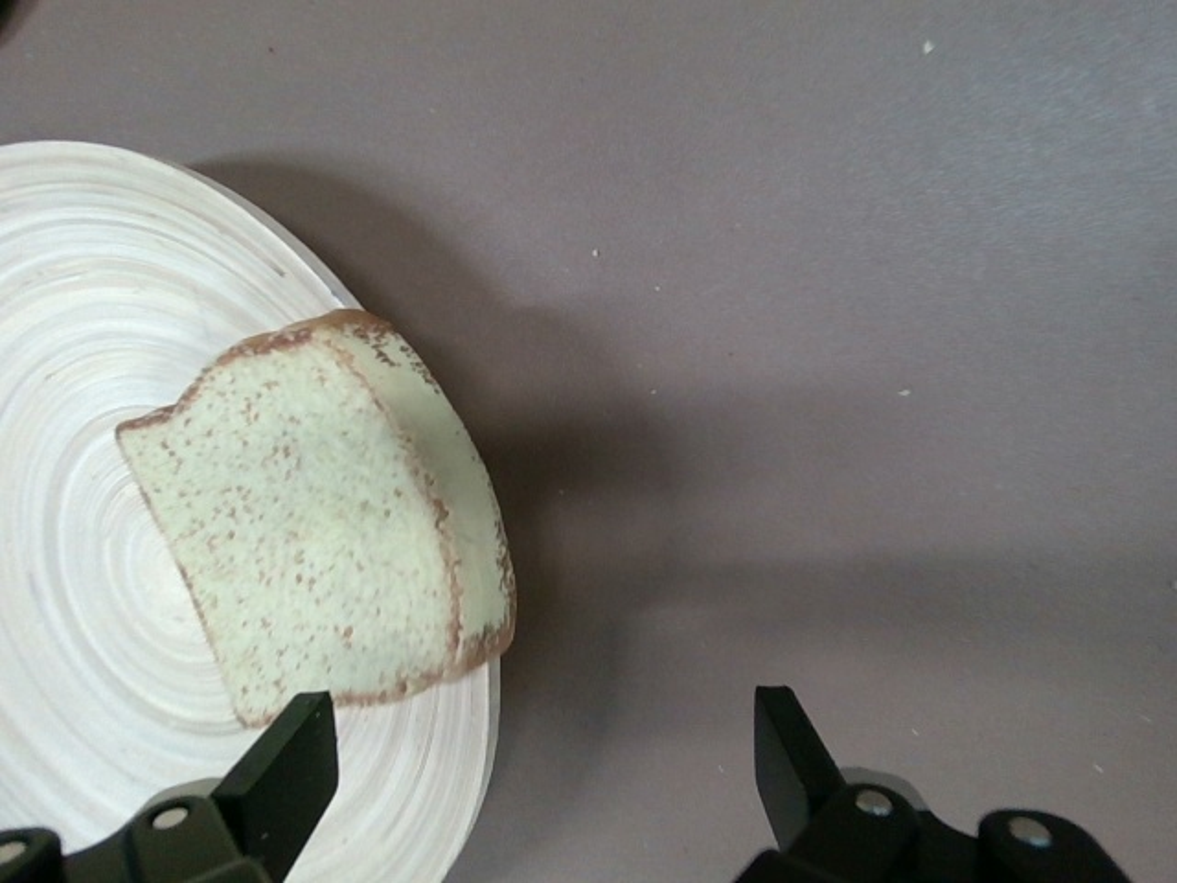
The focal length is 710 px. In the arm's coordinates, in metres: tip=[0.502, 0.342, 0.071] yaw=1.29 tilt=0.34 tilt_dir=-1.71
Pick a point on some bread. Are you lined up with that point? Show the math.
Bread: pixel (313, 479)
Going straight down, the gripper lands at: (626, 597)
Error right in the image ≈ -0.065 m
Error up in the image ≈ 0.048 m
Image right, in the arm's axes = (cos(yaw), sin(yaw)) = (cos(1.29), sin(1.29)) = (0.277, 0.961)
Image up, in the arm's axes = (-sin(yaw), cos(yaw)) = (-0.961, 0.277)
Move = error right · image right + error up · image up = -0.065 · (0.277, 0.961) + 0.048 · (-0.961, 0.277) = (-0.064, -0.049) m
Goal = tip + move = (0.502, 0.342) + (-0.064, -0.049) = (0.438, 0.293) m
Distance to move = √((-0.064)² + (-0.049)²) = 0.081 m
Lined up (within 0.02 m)? 0.081 ≥ 0.02, so no
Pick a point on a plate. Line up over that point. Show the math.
Plate: pixel (137, 267)
Going straight down, the gripper lands at: (626, 597)
Error right in the image ≈ -0.154 m
Error up in the image ≈ 0.107 m
Image right, in the arm's axes = (cos(yaw), sin(yaw)) = (cos(1.29), sin(1.29)) = (0.277, 0.961)
Image up, in the arm's axes = (-sin(yaw), cos(yaw)) = (-0.961, 0.277)
Move = error right · image right + error up · image up = -0.154 · (0.277, 0.961) + 0.107 · (-0.961, 0.277) = (-0.145, -0.118) m
Goal = tip + move = (0.502, 0.342) + (-0.145, -0.118) = (0.357, 0.224) m
Distance to move = √((-0.145)² + (-0.118)²) = 0.187 m
Lined up to begin with (within 0.02 m)? 0.187 ≥ 0.02, so no
